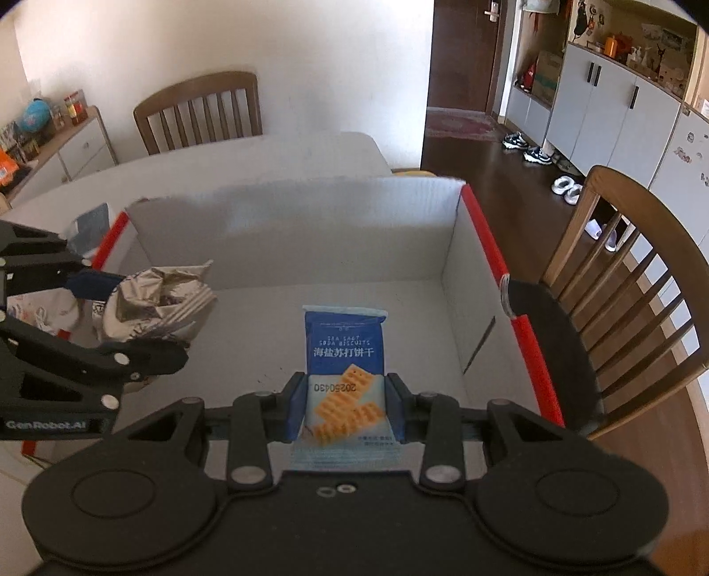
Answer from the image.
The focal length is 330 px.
Along the viewing direction, how far away is the spot at pixel x=462, y=230?
Around 23.3 centimetres.
Range to the foil packet seen at x=155, y=297?
The camera is 15.7 centimetres from the foil packet seen at x=155, y=297.
Which has the lower depth value, the spot at pixel x=498, y=204 or the blue soda biscuit packet seen at x=344, y=350?
It's the blue soda biscuit packet seen at x=344, y=350.
How far away from the viewer does the spot at pixel x=278, y=379 sit?
About 24.9 centimetres.
Is the spot at pixel x=400, y=284 more distant from the camera than 60 centimetres? True or false?
False.
Depth check: which is nearer the camera, the spot at pixel x=507, y=132 or the spot at pixel x=475, y=192?
Looks like the spot at pixel x=475, y=192.
Quick one: depth of the spot at pixel x=251, y=51?
Roughly 85.2 centimetres.
